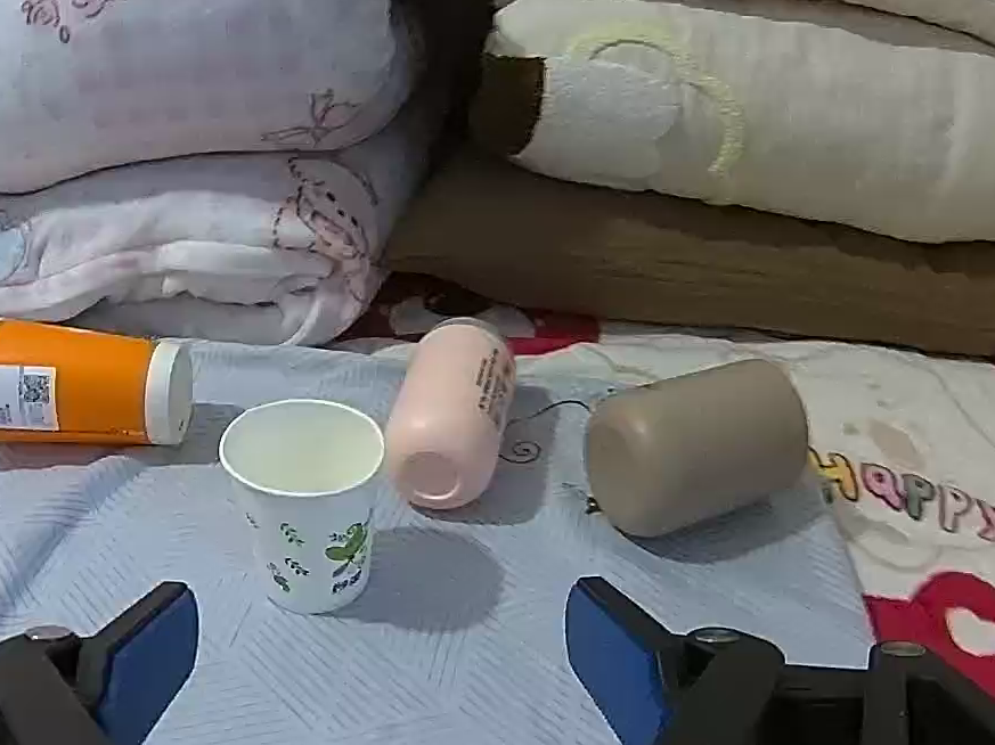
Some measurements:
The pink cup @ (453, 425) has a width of 6 centimeters.
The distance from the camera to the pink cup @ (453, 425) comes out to 43 centimeters.
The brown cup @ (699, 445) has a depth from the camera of 39 centimeters.
